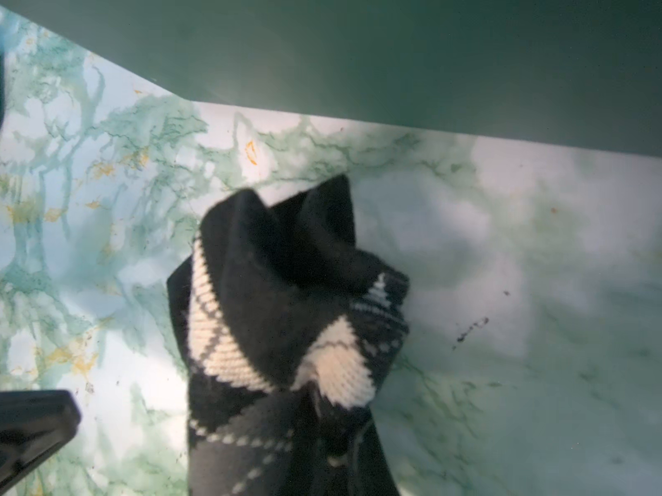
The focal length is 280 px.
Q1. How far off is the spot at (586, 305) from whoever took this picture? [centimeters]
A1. Roughly 8 cm from the viewpoint.

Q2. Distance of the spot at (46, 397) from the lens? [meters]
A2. The spot at (46, 397) sits about 0.09 m away.

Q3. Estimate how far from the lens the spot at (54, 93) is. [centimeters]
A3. The camera is 22 cm from the spot at (54, 93).

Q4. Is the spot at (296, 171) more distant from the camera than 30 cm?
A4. no

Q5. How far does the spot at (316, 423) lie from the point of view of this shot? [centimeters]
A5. I'd estimate 7 cm.

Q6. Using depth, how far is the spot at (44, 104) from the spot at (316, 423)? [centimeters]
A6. The distance is about 32 cm.

